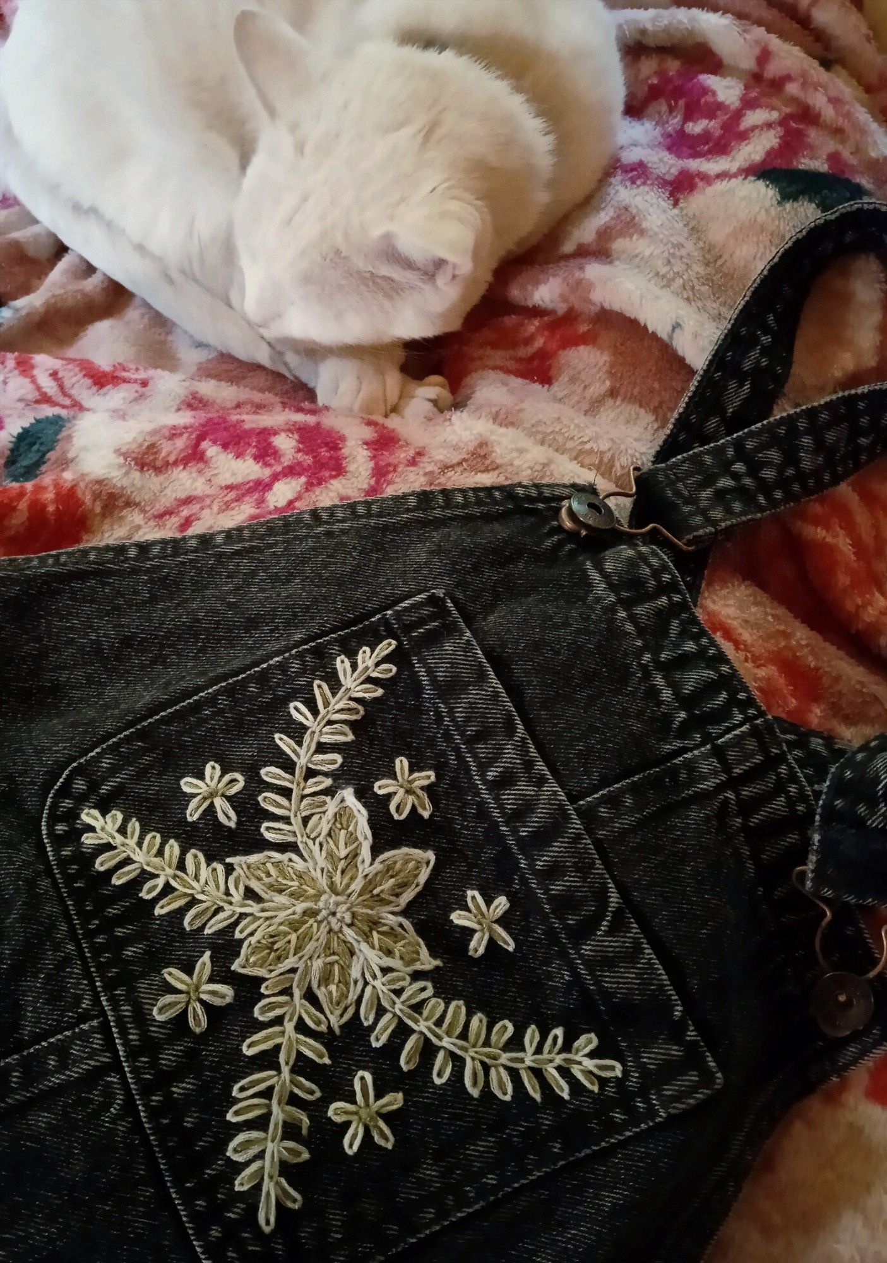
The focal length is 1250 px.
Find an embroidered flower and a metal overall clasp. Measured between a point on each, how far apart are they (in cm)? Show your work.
Embroidered flower: pixel (333, 908), depth ≈ 32.9 cm
Metal overall clasp: pixel (604, 516), depth ≈ 38.7 cm
Gap in the image plane ≈ 13.4 cm
Depth gap = 38.7 - 32.9 = 5.8 cm
Total distance = √(gap in the image plane² + depth gap²) = √(13.4² + 5.8²) = 14.6 cm
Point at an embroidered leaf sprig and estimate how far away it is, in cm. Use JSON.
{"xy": [276, 1095], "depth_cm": 31.4}
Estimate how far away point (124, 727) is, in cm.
35.0
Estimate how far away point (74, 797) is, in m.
0.340
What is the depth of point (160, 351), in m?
0.560
